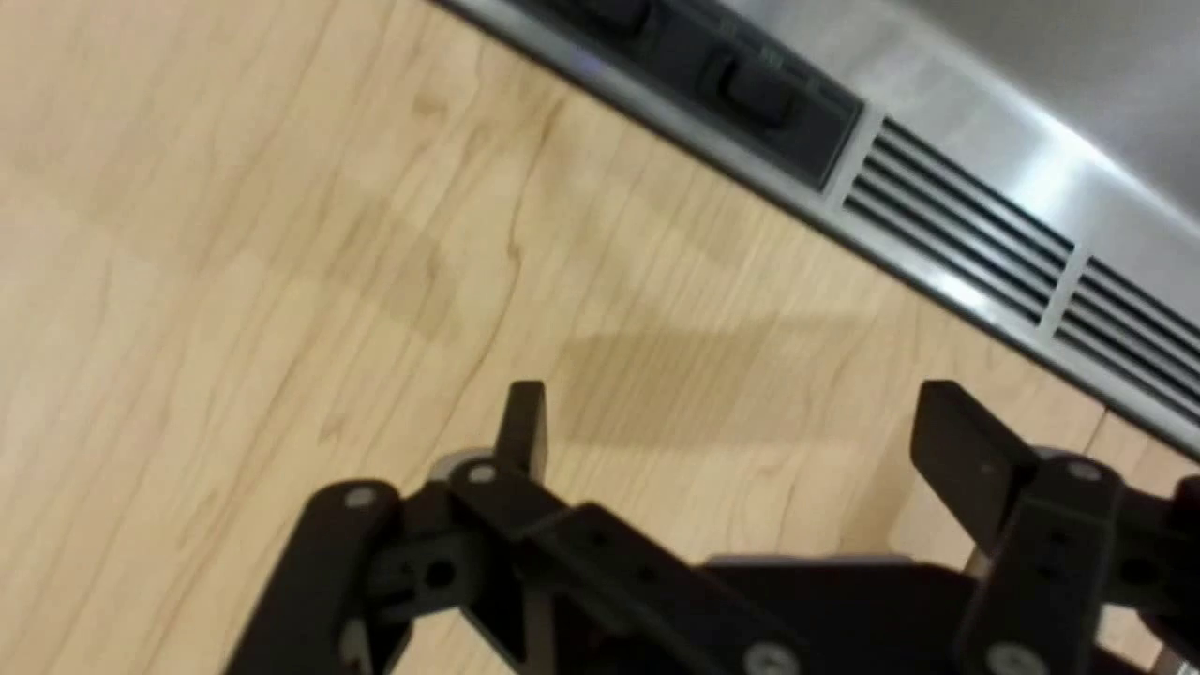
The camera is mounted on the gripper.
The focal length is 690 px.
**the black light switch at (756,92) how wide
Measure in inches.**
Approx. 0.8 inches.

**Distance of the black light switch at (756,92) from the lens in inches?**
Approx. 7.3 inches.

